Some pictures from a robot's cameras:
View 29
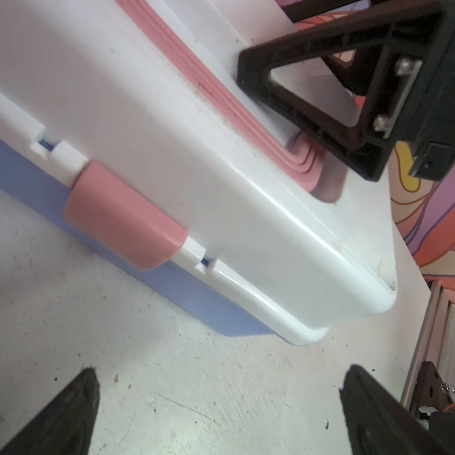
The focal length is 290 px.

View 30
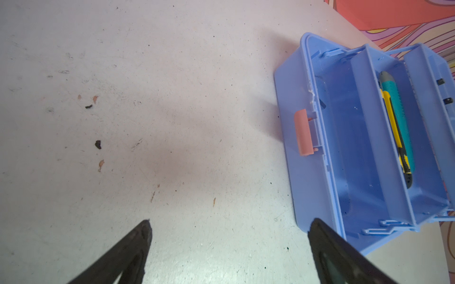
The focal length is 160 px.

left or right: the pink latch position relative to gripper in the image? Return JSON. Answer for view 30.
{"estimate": "right"}
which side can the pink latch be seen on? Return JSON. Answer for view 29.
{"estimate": "left"}
